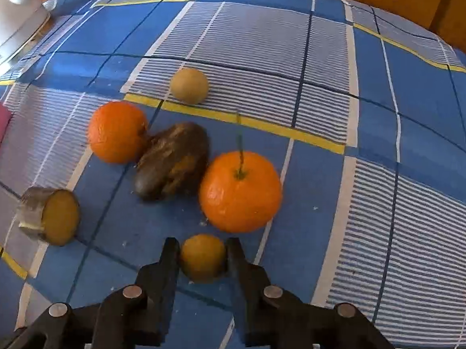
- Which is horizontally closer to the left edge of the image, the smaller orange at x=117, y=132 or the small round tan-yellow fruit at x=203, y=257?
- the smaller orange
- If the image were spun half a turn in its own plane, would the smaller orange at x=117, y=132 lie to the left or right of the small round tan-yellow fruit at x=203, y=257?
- right
